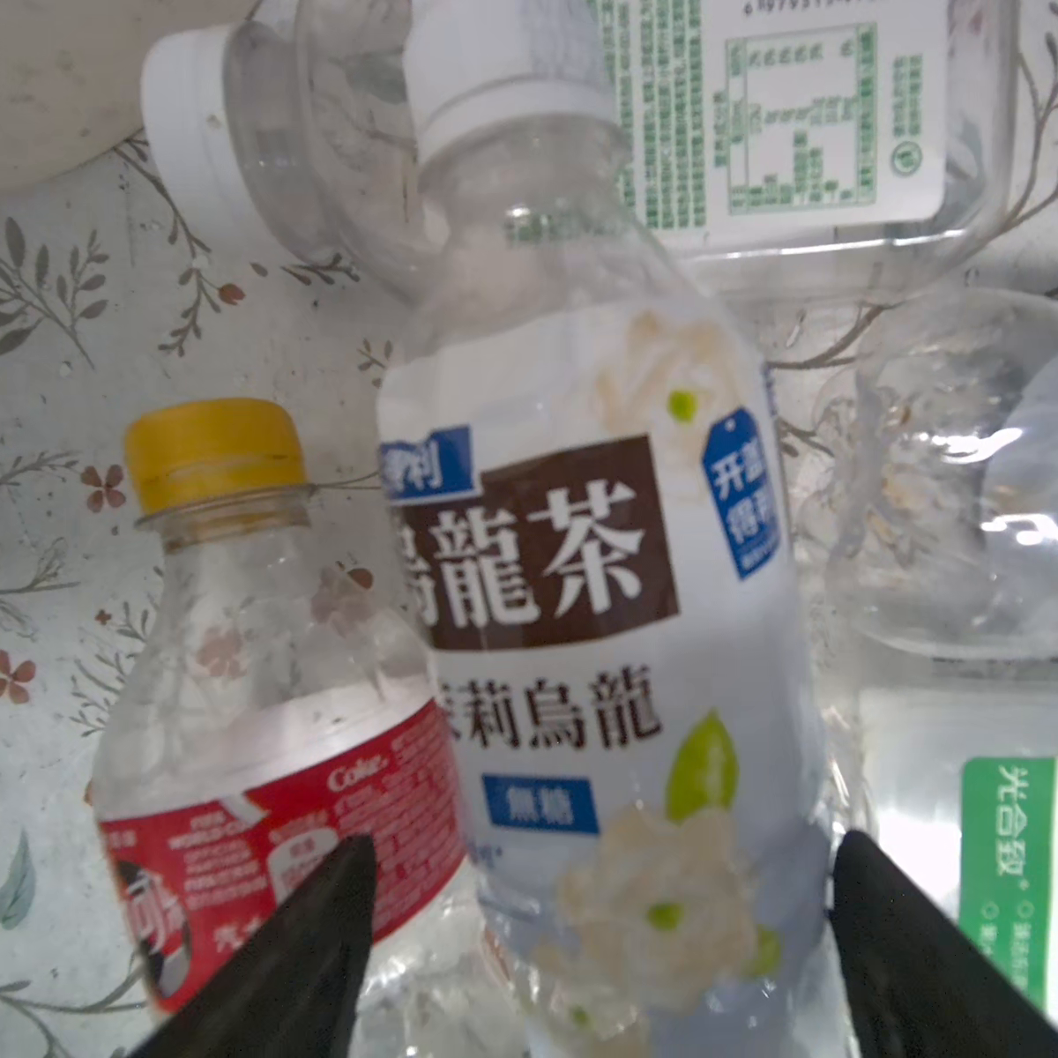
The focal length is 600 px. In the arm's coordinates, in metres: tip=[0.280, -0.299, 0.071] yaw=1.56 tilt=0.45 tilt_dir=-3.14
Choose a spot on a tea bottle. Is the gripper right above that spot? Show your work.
Tea bottle: at (577, 568)
Where the gripper would land: (599, 863)
Offset right in the image ≈ -0.003 m
Offset up in the image ≈ 0.047 m
Image right, in the arm's axes = (cos(yaw), sin(yaw)) = (cos(1.56), sin(1.56)) = (0.011, 1.000)
Image up, in the arm's axes = (-sin(yaw), cos(yaw)) = (-1.000, 0.011)
Move = offset right × image right + offset up × image up = -0.003 × (0.011, 1.000) + 0.047 × (-1.000, 0.011) = (-0.047, -0.002) m
Target = tip + move = (0.280, -0.299) + (-0.047, -0.002) = (0.233, -0.301) m
Distance to move = √((-0.047)² + (-0.002)²) = 0.047 m
Lined up (within 0.02 m)? 0.047 ≥ 0.02, so no
